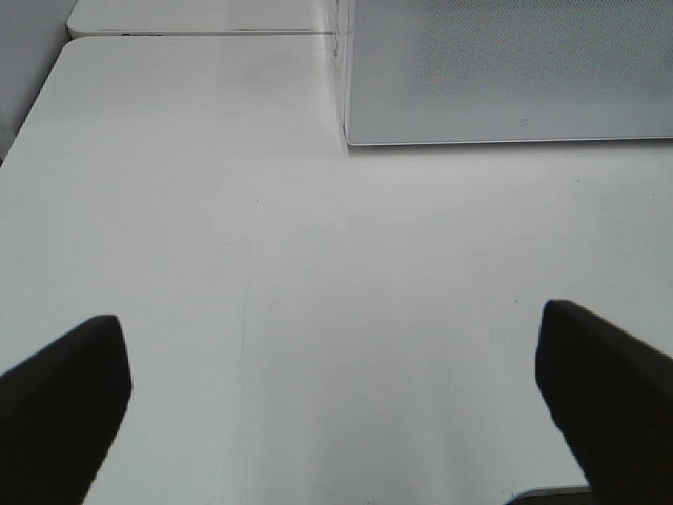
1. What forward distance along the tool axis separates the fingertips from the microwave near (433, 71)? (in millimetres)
Around 397 millimetres forward.
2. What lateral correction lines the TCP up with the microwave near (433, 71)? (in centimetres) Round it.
10 centimetres to the right or so.
